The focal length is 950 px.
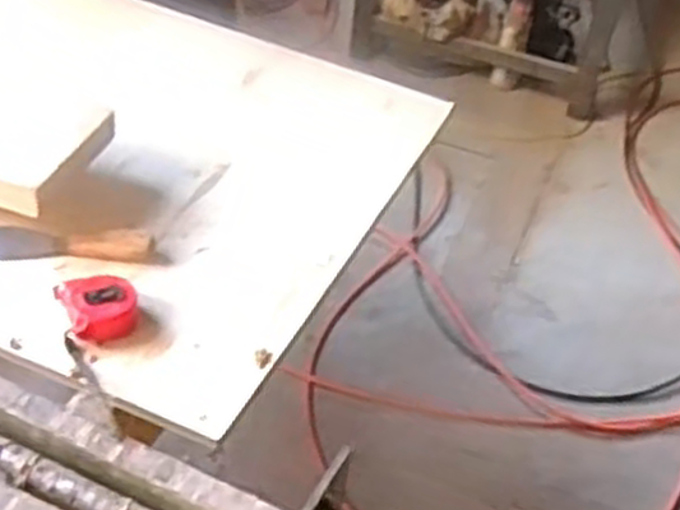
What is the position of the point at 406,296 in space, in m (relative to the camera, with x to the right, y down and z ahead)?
(0.138, 0.086, 1.983)

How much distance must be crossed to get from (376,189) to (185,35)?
0.384 metres

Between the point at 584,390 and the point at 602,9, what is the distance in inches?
40.22

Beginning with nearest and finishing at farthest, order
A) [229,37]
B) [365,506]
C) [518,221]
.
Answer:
1. [229,37]
2. [365,506]
3. [518,221]

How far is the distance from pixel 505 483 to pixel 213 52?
0.900 metres

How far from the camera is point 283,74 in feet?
3.992

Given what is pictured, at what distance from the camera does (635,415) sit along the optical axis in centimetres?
177.3

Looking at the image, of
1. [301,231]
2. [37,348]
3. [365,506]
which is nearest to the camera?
[37,348]

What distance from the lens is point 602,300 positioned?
2015mm

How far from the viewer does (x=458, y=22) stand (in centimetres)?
246.7

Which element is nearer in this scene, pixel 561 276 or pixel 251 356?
pixel 251 356

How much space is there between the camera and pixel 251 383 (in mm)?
835

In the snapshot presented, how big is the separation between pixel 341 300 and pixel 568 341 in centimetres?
47.2

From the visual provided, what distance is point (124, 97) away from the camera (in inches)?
43.20

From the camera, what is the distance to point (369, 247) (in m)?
2.053

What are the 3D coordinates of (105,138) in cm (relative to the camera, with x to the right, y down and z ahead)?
(-23.3, -11.6, 96.2)

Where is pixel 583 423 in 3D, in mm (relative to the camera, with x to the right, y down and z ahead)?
(456, 317, 1766)

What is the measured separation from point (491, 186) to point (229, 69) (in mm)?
1190

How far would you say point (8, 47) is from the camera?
1162 millimetres

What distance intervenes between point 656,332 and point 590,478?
416 millimetres

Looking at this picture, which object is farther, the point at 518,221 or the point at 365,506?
the point at 518,221

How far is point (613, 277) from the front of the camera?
6.759 feet
